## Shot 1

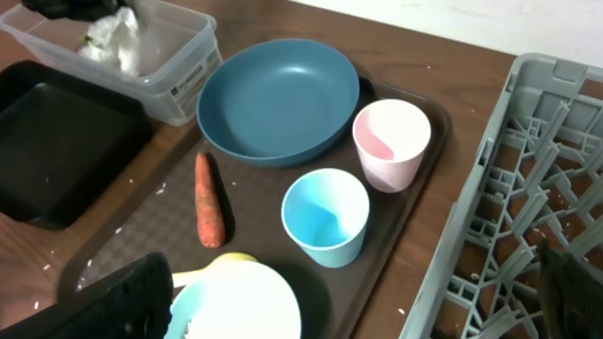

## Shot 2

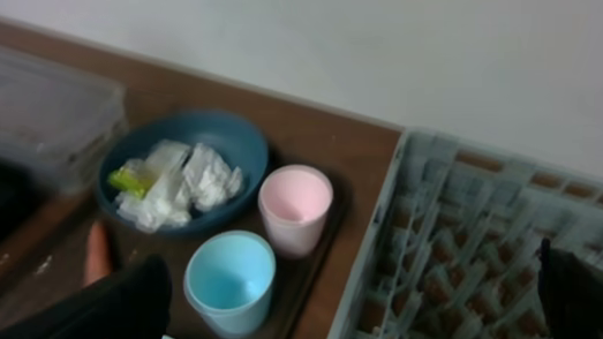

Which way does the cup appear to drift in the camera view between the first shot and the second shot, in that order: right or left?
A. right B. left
B
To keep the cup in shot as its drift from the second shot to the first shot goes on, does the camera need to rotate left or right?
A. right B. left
A
